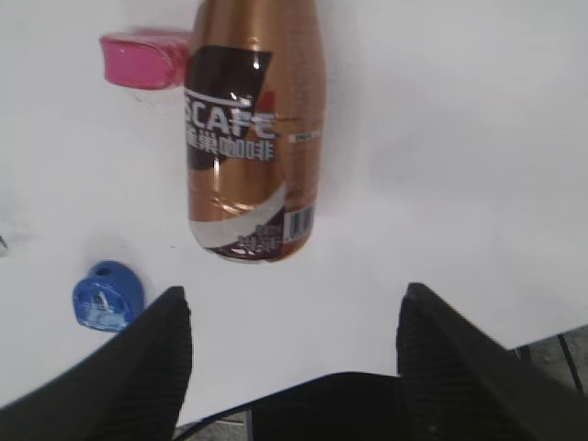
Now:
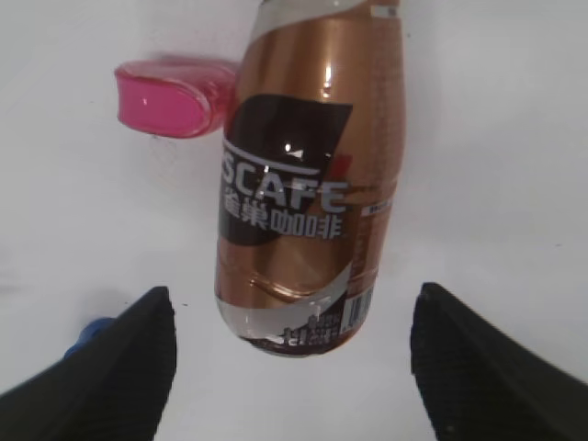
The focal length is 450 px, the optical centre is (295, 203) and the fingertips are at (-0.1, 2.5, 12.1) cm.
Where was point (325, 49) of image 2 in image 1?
[252, 8]
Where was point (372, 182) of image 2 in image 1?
[295, 114]
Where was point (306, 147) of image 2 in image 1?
[240, 85]
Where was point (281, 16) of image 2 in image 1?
out of view
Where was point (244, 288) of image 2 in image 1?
[206, 205]
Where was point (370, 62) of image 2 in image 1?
[283, 19]
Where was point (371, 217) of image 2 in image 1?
[297, 144]
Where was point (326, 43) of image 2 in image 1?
[252, 4]
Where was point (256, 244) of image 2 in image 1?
[211, 167]
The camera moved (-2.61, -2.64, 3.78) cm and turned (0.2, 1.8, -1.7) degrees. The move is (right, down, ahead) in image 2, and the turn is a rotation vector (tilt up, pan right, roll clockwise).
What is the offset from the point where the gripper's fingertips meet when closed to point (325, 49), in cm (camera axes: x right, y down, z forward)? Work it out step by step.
Match in image 1: (252, 8)
Lens distortion: small
Corrected for the turn = (252, 8) rotated by (-0.2, -1.8, 1.7) degrees = (244, 8)
Disparity in x = 244 − 325 = -81 px
Pixels from centre = 244 − 295 = -51 px
Depth = (focal length × move right − pixels from centre × move ahead) / disparity = (450 × (-2.61) − (-51) × 3.78) / (-81) = (-1174.5 − (-192.78)) / (-81) = -981.72 / (-81) = 12.1 cm
Right of the camera = (x − centre x) × depth / focal length = (325 − 295) × 12.1 / 450 = 0.8 cm
Down from the camera = (y − centre y) × depth / focal length = (49 − 203) × 12.1 / 450 = -4.1 cm
From the fingertips = (right, down, depth) − fingertips = (0.8, -4.1, 12.1) − (-0.1, 2.5, 12.1) = (0.9, -6.6, 0.0) cm
If I closed now, would that point be between the fingertips? no
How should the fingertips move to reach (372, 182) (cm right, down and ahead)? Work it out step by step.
Match in image 1: (295, 114)
Lens distortion: small
Corrected for the turn = (295, 114) rotated by (-0.2, -1.8, 1.7) degrees = (283, 115)
Disparity in x = 283 − 372 = -89 px
Pixels from centre = 283 − 295 = -12 px
Depth = (focal length × move right − pixels from centre × move ahead) / disparity = (450 × (-2.61) − (-12) × 3.78) / (-89) = (-1174.5 − (-45.36)) / (-89) = -1129.14 / (-89) = 12.7 cm
Right of the camera = (x − centre x) × depth / focal length = (372 − 295) × 12.7 / 450 = 2.2 cm
Down from the camera = (y − centre y) × depth / focal length = (182 − 203) × 12.7 / 450 = -0.6 cm
From the fingertips = (right, down, depth) − fingertips = (2.2, -0.6, 12.7) − (-0.1, 2.5, 12.1) = (2.3, -3.1, 0.6) cm
If I closed now, would that point be between the fingertips? no
